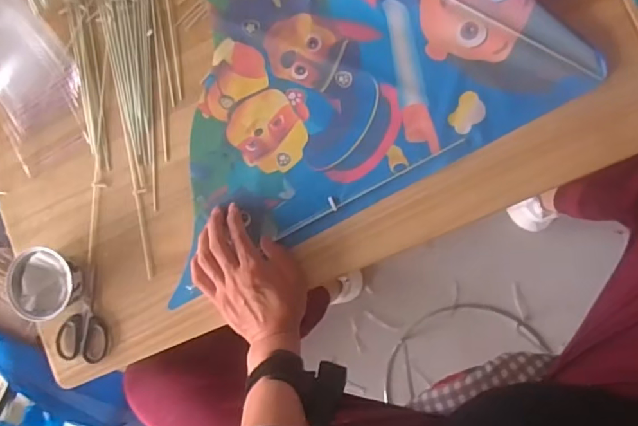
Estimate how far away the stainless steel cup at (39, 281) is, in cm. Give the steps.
Opposite edges: (42, 247), (42, 323)
Actual size ≈ 9.0 cm
Size in pixels = 323 - 247 = 76 px
Focal length ≈ 500 px
Depth = focal length · actual size / size in pixels = 500 · 9.0 / 76 = 59.2 cm
